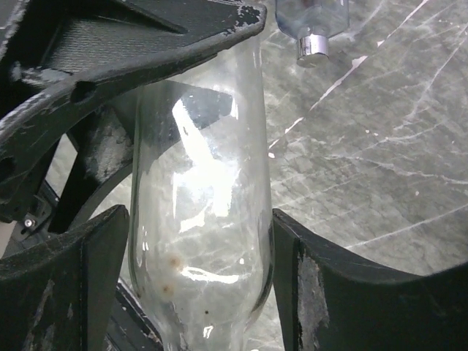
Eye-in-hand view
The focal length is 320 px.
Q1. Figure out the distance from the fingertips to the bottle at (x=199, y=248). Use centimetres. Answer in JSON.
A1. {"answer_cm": 3.6}

